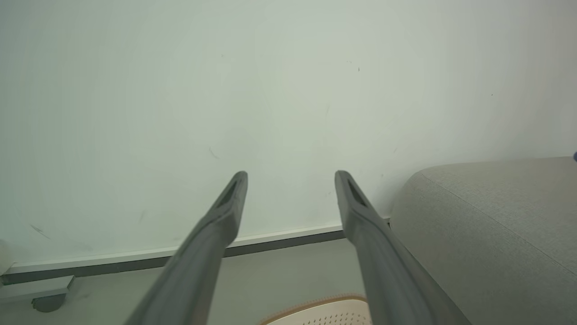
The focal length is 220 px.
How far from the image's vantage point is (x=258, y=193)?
65.0 cm

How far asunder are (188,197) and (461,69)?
905mm

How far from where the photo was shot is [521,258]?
37.9cm

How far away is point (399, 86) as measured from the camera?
63.9 centimetres

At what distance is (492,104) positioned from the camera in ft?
2.521

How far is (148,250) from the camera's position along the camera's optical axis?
0.620 metres

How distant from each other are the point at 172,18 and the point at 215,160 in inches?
12.78

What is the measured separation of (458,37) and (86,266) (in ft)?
4.084

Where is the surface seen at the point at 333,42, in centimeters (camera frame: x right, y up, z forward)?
(11.1, 28.0, 53.8)

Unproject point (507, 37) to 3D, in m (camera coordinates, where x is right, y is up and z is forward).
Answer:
(0.708, 0.387, 0.668)

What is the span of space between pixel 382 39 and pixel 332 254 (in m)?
0.669

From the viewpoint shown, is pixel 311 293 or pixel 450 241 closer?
pixel 450 241

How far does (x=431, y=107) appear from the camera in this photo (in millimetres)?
701

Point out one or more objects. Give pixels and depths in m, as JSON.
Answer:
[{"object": "seat", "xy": [491, 220], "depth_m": 0.446}]

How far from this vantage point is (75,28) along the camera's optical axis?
0.391 metres

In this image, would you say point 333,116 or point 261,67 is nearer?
point 261,67

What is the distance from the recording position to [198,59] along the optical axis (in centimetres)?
47.3
